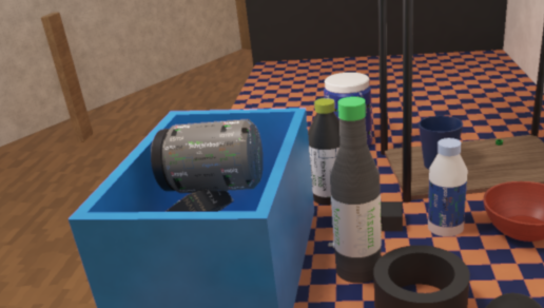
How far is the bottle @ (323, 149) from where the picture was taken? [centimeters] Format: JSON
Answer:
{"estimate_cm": 83.5}
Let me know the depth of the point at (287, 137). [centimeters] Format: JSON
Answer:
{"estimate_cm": 70.3}
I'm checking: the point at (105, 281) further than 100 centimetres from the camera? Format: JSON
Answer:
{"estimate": false}
